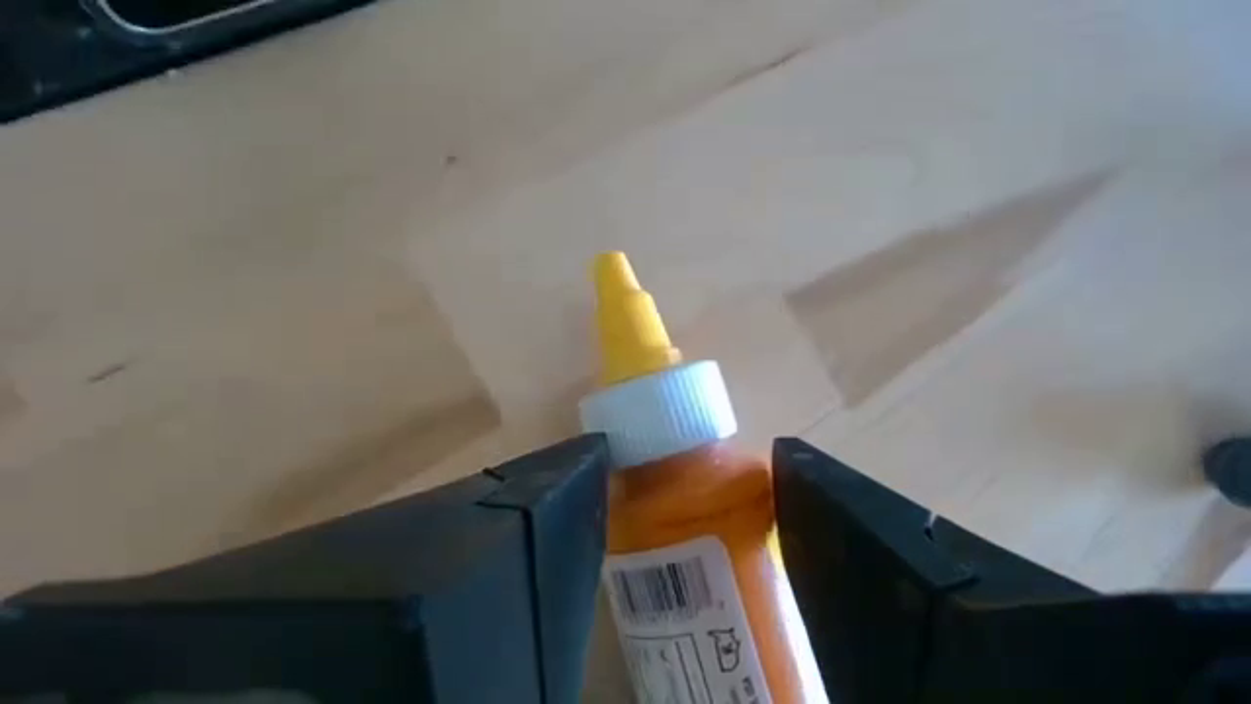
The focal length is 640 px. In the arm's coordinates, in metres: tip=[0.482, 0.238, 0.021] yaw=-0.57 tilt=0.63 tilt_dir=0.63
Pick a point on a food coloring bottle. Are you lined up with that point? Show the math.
Food coloring bottle: at (683, 538)
Going straight down, the gripper lands at: (697, 463)
Gap right in the image ≈ -0.005 m
Gap up in the image ≈ -0.013 m
Image right, in the arm's axes = (cos(yaw), sin(yaw)) = (cos(-0.57), sin(-0.57)) = (0.842, -0.540)
Image up, in the arm's axes = (-sin(yaw), cos(yaw)) = (0.540, 0.842)
Move = gap right × image right + gap up × image up = -0.005 × (0.842, -0.540) + (-0.013) × (0.540, 0.842) = (-0.011, -0.008) m
Target = tip + move = (0.482, 0.238) + (-0.011, -0.008) = (0.471, 0.230) m
Length of the move = √((-0.011)² + (-0.008)²) = 0.014 m
Lined up (within 0.02 m)? 0.014 < 0.02, so yes
